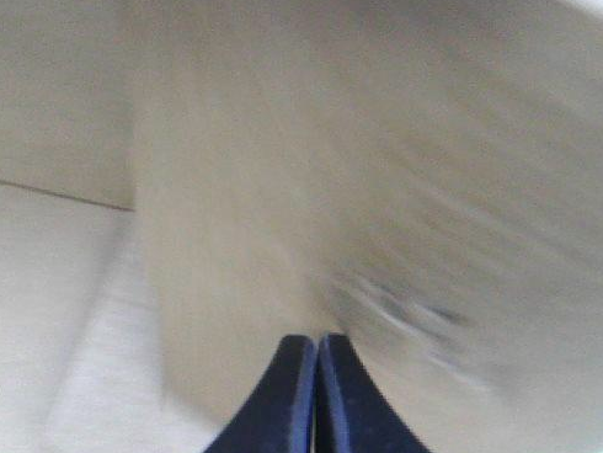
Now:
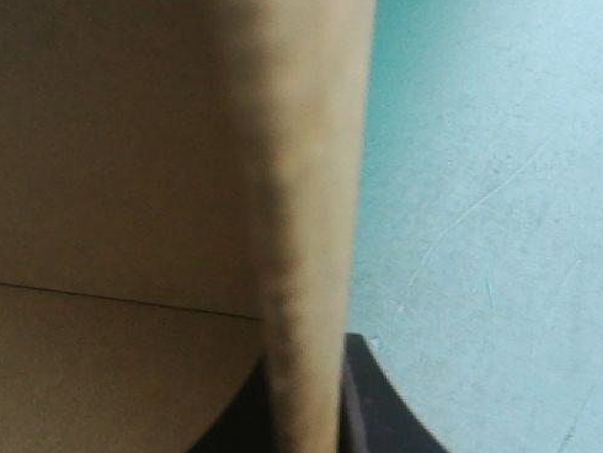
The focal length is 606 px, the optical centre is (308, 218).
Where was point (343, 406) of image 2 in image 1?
on the gripper
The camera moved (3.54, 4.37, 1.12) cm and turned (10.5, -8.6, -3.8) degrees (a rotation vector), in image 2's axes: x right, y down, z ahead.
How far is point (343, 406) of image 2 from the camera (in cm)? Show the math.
Same point in image 1: it moves with the camera, so can't triangulate
Depth ~ 9.1 cm
